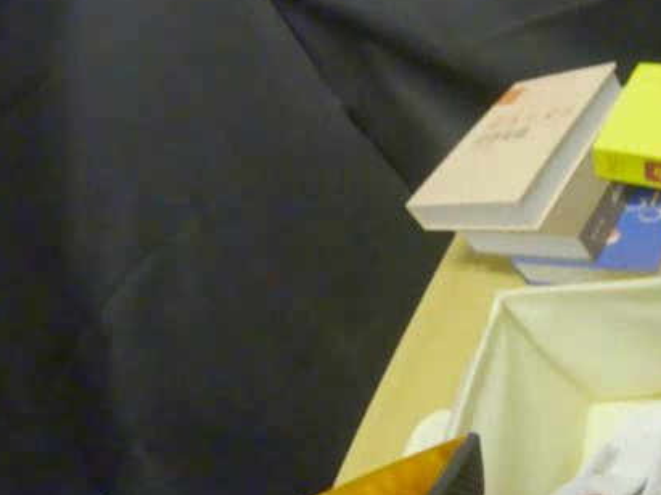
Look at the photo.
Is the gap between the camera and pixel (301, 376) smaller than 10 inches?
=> nope
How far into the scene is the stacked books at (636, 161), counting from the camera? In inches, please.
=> around 15.2 inches
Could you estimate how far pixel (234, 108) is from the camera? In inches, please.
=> around 33.0 inches
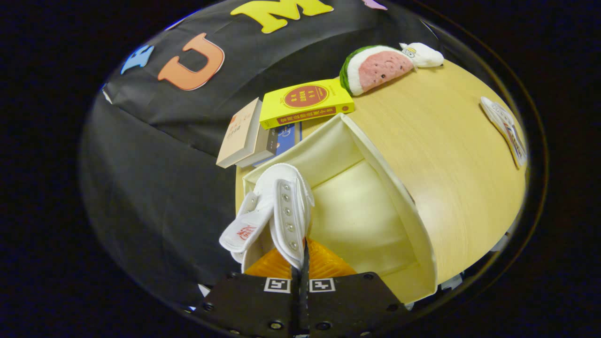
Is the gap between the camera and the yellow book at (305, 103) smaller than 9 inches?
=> nope
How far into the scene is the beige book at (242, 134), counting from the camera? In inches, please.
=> around 16.4 inches
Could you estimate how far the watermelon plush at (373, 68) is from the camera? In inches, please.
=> around 11.3 inches
